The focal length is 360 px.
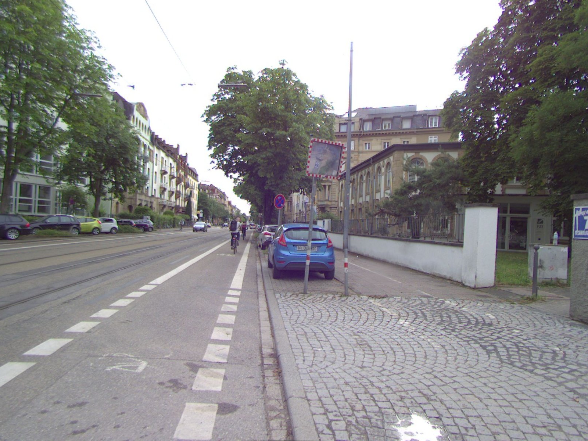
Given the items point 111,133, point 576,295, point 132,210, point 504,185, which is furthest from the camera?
point 132,210

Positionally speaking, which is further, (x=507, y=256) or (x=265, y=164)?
(x=265, y=164)

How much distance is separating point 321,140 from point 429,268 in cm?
568

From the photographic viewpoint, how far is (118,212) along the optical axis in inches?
2021

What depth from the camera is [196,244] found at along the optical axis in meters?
20.0

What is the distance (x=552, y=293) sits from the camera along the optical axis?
7862 mm

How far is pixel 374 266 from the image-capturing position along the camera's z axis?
483 inches

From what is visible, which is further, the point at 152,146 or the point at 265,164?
the point at 152,146

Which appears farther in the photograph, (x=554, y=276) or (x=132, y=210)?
(x=132, y=210)

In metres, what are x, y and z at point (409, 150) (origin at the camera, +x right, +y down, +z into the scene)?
(9.33, -5.38, 29.48)

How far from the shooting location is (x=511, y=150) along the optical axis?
53.4ft

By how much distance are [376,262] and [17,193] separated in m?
35.4

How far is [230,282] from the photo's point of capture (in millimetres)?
8532

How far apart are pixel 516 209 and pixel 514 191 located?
1.54 m

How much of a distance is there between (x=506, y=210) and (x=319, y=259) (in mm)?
24082

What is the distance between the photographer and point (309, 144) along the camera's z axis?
7072mm

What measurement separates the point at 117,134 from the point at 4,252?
2352 centimetres

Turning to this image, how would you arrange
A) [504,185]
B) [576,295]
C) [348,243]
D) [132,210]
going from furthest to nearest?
[132,210], [504,185], [348,243], [576,295]

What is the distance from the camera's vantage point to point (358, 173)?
40.0m

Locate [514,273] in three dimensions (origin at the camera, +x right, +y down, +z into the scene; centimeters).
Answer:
(604, 140, 1011)

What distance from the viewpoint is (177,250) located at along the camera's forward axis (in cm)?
1577

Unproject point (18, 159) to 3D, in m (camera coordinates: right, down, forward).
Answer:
(-18.85, -4.00, 24.23)

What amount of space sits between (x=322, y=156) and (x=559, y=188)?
13.5 metres
